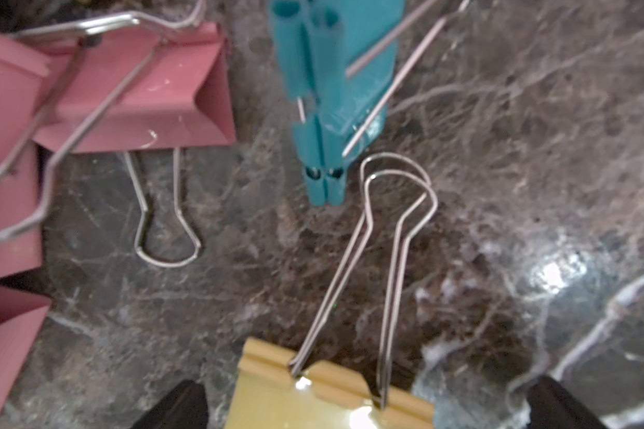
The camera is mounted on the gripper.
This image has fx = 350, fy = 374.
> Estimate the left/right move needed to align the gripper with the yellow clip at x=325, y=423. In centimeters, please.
1.0 left
